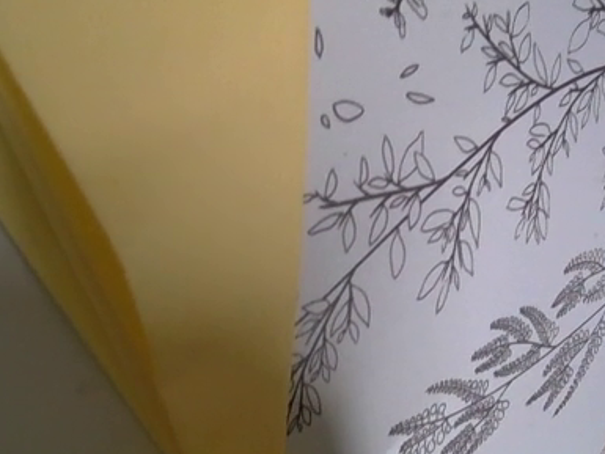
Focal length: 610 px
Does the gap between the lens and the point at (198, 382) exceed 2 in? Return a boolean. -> true
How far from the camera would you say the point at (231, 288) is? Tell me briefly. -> I'd say 3.0 in.
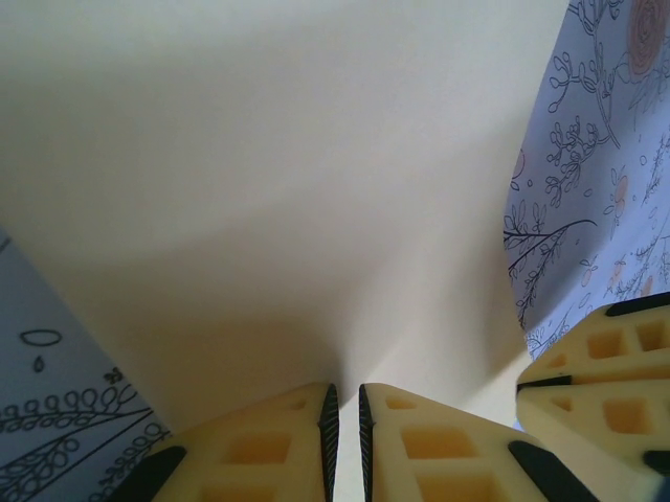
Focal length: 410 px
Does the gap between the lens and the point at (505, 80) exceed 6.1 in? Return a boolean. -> false
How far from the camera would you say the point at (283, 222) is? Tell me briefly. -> I'd say 2.9 in.
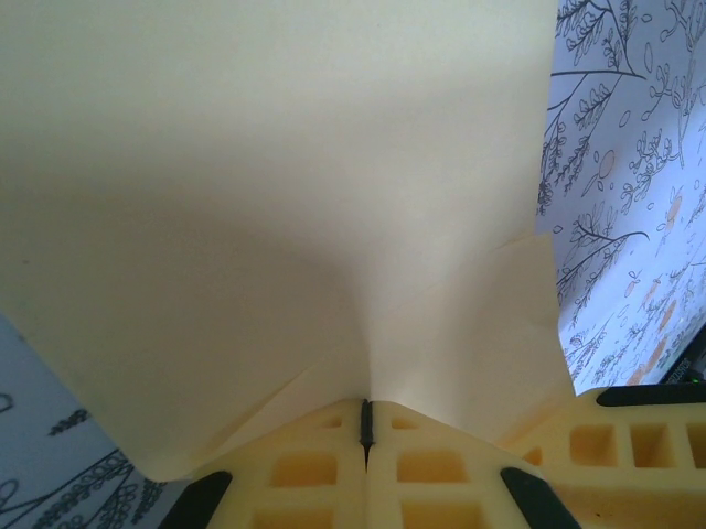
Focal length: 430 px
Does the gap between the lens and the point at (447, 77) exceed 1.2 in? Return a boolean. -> true
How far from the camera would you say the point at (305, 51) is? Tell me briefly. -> I'd say 2.3 in.
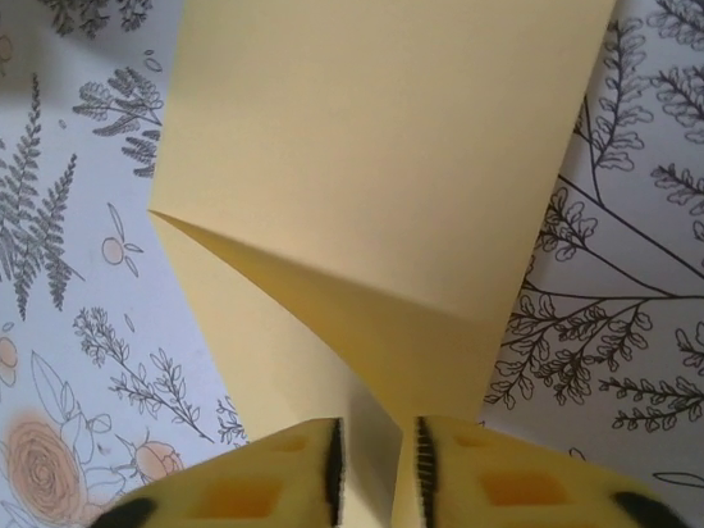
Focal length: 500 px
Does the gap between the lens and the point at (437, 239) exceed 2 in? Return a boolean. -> true
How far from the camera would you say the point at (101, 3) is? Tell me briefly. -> I'd say 5.4 in.
